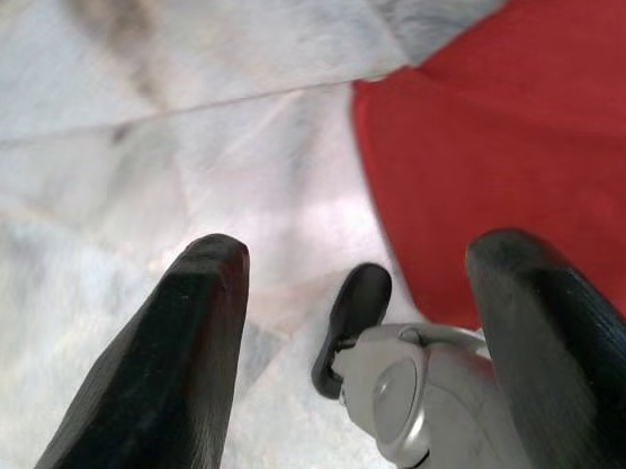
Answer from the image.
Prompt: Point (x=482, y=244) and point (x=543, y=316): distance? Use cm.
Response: around 3.1 centimetres

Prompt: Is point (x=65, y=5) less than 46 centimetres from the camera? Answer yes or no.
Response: no

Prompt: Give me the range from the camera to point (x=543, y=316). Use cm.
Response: around 6.8 centimetres

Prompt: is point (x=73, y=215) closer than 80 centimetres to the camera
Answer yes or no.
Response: yes

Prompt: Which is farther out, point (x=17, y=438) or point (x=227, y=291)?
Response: point (x=17, y=438)

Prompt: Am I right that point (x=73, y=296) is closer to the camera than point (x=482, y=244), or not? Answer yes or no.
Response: no

